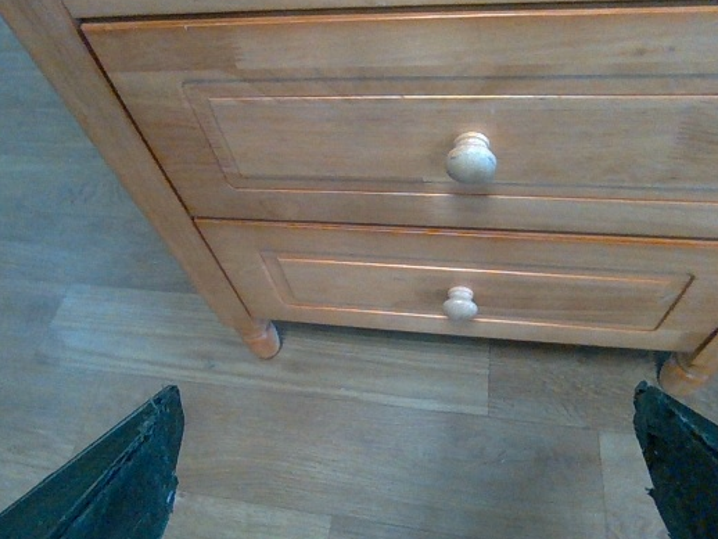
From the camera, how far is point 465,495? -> 49.9 centimeters
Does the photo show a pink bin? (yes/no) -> No
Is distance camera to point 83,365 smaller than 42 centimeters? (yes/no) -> No
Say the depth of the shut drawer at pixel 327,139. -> 29.6 centimeters
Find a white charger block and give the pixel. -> White charger block not visible
